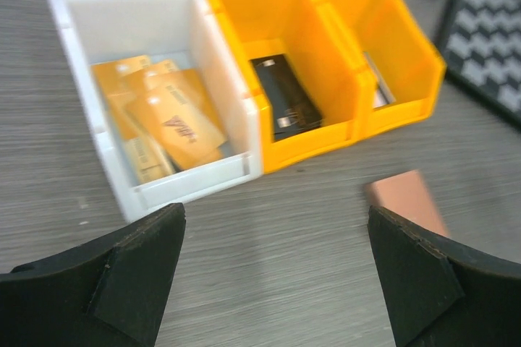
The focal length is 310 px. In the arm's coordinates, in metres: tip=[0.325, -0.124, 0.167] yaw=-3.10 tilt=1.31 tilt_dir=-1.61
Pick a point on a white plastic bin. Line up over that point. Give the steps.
White plastic bin: at (109, 29)
Where the gripper would land: (227, 261)
Offset right in the picture ≈ -0.125 m
Offset up in the picture ≈ 0.180 m
Picture right, in the arm's axes = (cos(yaw), sin(yaw)) = (cos(-3.10), sin(-3.10)) = (-0.999, -0.042)
Picture up, in the arm's axes = (-sin(yaw), cos(yaw)) = (0.042, -0.999)
Move = offset right · picture right + offset up · picture up = -0.125 · (-0.999, -0.042) + 0.180 · (0.042, -0.999) = (0.132, -0.175) m
Target = tip + move = (0.325, -0.124) + (0.132, -0.175) = (0.457, -0.299) m
Distance to move = √(0.132² + (-0.175)²) = 0.219 m
Lined up before moving (within 0.02 m)? 0.219 ≥ 0.02, so no
